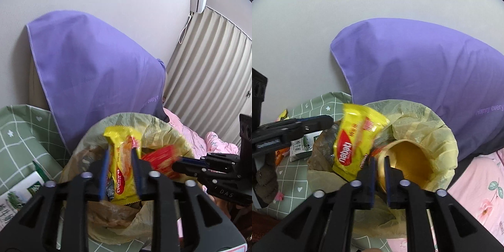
For the purple pillow at (97, 73) and the yellow Nabati wafer wrapper at (122, 164), how much farther from the camera is the first? (Unit: inches) Tell me briefly.
Roughly 2.0 inches.
How far does the yellow-green bag at (160, 127) sit from the spot at (161, 189)? (Unit: inches) Tell me briefly.
Best guess: 7.3 inches.
Verify: the spot at (140, 97) has smaller depth from the camera than the yellow-green bag at (160, 127). Write 1 for yes and 0 for no.
0
What distance is the spot at (167, 143) from the camera at? (Unit: inches) Tell me briefly.
The spot at (167, 143) sits about 9.1 inches away.
what depth is the spot at (125, 174) at
(Unit: inches) Tell me briefly.
About 6.3 inches from the camera.
Taking 12 inches as the threshold, is the spot at (139, 37) beyond it from the camera? Write 1 for yes and 0 for no.
1
